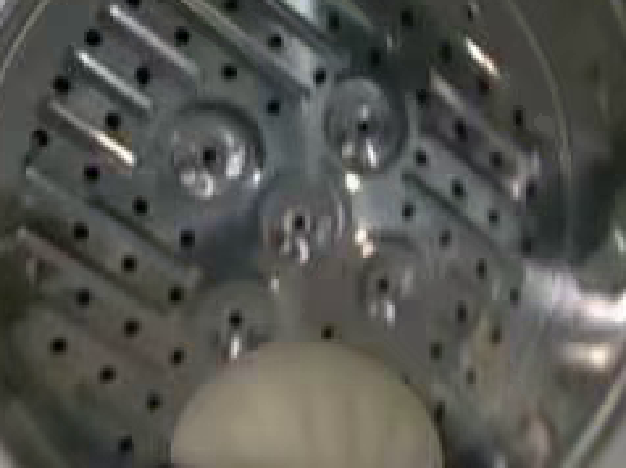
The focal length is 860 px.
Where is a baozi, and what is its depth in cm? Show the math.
Location: (309, 453)
Edge pixels: (173, 453), (444, 457)
Apparent size = sqrt((444 - 173)^2 + (457 - 453)^2) = 271 px
Physical size ≈ 7.1 cm
Depth = focal length * physical size / apparent size = 860 * 7.1 / 271 = 22.5 cm
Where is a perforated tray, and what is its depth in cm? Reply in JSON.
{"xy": [298, 193], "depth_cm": 38.2}
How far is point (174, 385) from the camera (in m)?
0.38
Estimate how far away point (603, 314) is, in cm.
38.6
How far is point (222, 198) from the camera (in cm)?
37.4
